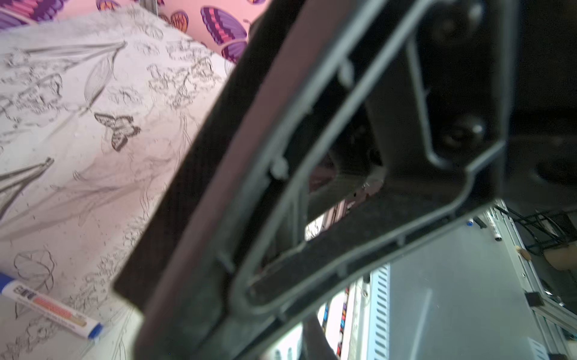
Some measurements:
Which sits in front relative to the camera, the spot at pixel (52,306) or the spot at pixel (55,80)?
spot at pixel (52,306)
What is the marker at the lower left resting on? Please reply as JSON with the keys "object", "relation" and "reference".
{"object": "marker", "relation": "on", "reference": "white surface with floral and butterfly drawings"}
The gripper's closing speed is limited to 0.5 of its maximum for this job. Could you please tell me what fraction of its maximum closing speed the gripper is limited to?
0.5 of its maximum
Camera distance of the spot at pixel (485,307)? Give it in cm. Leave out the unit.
44
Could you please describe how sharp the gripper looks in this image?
The gripper is close to the camera and looks somewhat blurry and dark.
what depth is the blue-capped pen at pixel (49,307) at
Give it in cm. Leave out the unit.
22
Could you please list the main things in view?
Black gripper, marker, patterned surface, butterfly-print pink material, whiteboard-like grey panel
